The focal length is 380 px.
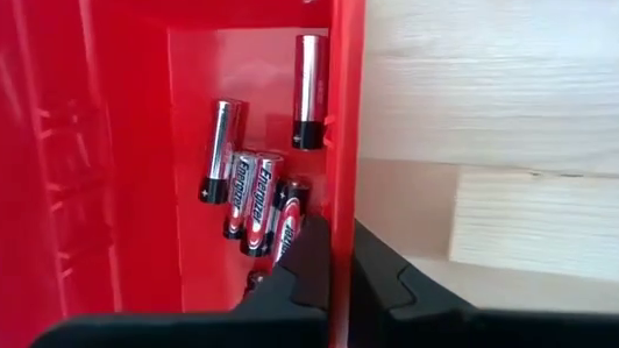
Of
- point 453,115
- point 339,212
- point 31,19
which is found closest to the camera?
point 339,212

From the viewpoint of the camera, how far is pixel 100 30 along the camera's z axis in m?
0.14

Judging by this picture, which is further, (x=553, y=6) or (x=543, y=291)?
(x=543, y=291)

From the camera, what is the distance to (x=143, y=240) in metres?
0.17

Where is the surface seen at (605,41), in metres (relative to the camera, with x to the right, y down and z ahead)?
(0.118, -0.053, 0.153)

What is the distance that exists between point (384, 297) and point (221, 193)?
4.89 inches

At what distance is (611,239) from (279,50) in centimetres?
16.8

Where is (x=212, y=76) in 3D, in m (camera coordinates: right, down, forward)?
(-0.046, -0.046, 0.177)

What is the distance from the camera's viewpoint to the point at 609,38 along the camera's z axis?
0.15 meters

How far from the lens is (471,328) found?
0.04 metres

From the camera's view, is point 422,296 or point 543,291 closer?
point 422,296

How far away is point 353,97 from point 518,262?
0.14 metres

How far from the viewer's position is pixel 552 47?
157 millimetres

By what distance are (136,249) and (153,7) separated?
104 millimetres

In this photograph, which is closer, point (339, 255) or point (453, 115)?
point (339, 255)

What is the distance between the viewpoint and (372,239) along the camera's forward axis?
0.09m

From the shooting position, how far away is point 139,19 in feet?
0.52

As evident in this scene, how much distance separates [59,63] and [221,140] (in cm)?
6.9

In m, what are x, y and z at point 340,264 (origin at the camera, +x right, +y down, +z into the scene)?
(0.007, 0.021, 0.088)

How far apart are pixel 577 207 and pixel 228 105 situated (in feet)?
0.53

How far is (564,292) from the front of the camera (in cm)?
17.7

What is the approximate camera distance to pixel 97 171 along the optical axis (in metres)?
0.15

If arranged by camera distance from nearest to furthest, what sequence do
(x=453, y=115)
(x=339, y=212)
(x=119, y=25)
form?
(x=339, y=212)
(x=119, y=25)
(x=453, y=115)
